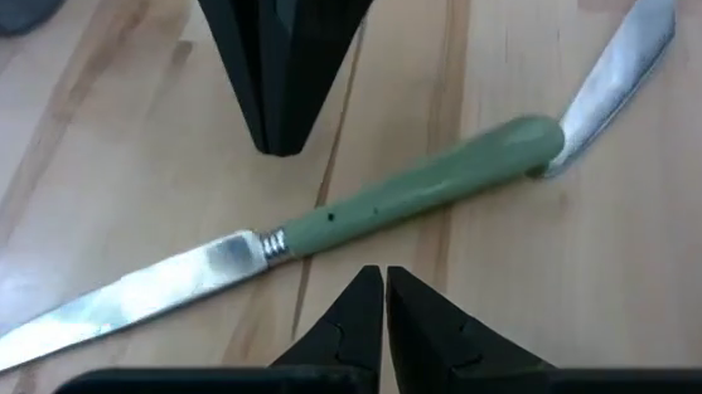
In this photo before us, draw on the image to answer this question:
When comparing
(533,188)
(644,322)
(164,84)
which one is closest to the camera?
(644,322)

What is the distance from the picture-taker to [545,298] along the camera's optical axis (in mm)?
121

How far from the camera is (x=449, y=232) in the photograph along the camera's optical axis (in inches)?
5.29

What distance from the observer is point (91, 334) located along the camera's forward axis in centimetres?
13.1

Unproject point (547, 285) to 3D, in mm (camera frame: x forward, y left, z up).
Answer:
(123, -60, -27)

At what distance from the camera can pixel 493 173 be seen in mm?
131

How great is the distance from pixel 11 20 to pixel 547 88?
25.1 cm

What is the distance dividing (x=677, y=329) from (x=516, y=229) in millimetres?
50

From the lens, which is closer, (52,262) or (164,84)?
(52,262)

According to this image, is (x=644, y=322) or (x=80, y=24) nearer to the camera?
(x=644, y=322)

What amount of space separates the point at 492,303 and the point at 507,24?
0.383ft

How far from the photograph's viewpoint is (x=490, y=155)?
131 millimetres

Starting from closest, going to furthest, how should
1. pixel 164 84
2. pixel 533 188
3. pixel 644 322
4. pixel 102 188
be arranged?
pixel 644 322
pixel 533 188
pixel 102 188
pixel 164 84

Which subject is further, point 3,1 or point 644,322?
point 3,1

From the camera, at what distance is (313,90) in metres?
0.115

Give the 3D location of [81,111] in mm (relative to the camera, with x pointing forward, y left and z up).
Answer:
(180, 120, 38)

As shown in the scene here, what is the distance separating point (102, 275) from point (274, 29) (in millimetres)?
106

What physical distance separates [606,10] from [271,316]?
17.7 cm

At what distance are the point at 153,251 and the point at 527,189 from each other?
132 mm

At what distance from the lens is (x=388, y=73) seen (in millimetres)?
168

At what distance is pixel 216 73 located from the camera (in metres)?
0.180

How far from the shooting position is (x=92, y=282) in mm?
142

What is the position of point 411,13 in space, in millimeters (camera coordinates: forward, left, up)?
(181, -26, 80)
